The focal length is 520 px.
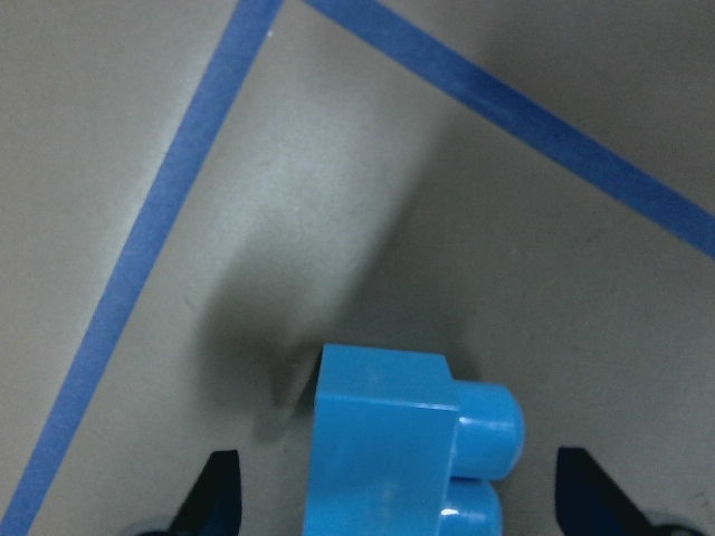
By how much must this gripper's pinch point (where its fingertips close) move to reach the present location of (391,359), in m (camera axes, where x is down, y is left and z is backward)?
(-0.031, 0.003, 0.009)

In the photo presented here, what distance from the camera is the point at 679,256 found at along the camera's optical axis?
0.151m

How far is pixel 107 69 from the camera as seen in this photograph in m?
0.138

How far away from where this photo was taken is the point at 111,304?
0.516 feet

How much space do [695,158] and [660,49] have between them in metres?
0.031

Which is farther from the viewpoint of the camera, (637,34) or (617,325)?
(617,325)

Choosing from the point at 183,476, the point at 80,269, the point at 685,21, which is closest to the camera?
the point at 685,21

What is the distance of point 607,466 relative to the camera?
17.2 centimetres

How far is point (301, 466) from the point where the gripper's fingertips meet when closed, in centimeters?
3.6

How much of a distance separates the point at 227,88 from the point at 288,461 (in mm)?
118

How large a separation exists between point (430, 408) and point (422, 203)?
0.184ft

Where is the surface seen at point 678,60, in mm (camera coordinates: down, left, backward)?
(-55, -83, -135)

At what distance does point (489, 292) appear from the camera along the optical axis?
6.08 inches

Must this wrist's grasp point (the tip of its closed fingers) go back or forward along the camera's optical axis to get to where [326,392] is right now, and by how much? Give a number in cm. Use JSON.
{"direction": "back", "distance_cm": 2.8}

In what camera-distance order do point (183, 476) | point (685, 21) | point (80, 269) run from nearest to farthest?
1. point (685, 21)
2. point (80, 269)
3. point (183, 476)

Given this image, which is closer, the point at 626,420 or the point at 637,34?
the point at 637,34

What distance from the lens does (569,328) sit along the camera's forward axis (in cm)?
15.8

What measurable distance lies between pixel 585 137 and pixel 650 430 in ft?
0.321

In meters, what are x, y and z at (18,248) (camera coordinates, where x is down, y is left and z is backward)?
(-0.006, 0.101, -0.152)

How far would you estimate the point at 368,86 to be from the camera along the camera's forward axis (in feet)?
0.453

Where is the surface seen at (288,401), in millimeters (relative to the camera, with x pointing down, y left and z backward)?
(42, 23, -166)

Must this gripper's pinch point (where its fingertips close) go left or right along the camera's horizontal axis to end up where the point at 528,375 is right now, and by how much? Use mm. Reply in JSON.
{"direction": "right", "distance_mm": 40}

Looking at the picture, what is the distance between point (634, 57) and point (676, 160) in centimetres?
3.1

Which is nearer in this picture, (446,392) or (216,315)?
(446,392)

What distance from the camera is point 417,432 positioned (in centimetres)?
13.3

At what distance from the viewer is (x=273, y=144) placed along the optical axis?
0.143 metres

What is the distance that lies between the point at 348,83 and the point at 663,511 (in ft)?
0.577
